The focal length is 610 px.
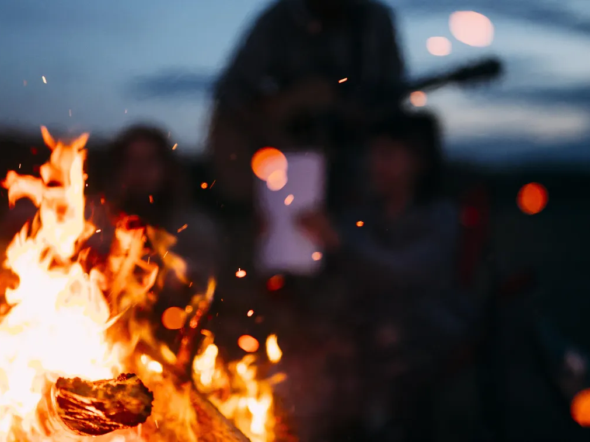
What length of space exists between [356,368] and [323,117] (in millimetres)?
2051

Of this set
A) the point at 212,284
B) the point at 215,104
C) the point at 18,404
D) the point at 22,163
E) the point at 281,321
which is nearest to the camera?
the point at 18,404

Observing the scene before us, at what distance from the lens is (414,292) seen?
360cm

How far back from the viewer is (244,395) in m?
2.41

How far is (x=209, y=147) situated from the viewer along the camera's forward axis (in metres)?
5.26

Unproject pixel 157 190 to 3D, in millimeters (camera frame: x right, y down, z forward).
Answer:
(-840, -187, 3727)

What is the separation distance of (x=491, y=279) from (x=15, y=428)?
240cm

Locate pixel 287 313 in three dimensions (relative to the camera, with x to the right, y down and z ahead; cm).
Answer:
(-5, 65, 433)

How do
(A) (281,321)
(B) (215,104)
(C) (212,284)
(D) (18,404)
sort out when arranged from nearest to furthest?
(D) (18,404) → (C) (212,284) → (A) (281,321) → (B) (215,104)

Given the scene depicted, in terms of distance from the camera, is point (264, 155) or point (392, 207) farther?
point (264, 155)

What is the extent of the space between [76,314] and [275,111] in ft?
10.5

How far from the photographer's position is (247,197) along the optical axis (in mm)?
5543

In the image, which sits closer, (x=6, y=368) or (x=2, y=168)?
(x=6, y=368)

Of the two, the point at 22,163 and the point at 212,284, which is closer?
the point at 22,163

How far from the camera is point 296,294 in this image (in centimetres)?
431

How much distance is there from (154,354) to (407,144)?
2.28 metres

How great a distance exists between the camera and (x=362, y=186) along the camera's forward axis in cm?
447

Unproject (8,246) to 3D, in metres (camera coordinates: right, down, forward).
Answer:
(-1.06, 0.10, 2.25)

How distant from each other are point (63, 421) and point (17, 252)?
68 cm

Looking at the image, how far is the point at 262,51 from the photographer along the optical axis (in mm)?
4988

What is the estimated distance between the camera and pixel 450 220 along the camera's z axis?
372cm

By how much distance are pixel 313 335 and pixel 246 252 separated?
1.63m

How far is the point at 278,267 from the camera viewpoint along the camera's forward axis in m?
4.10
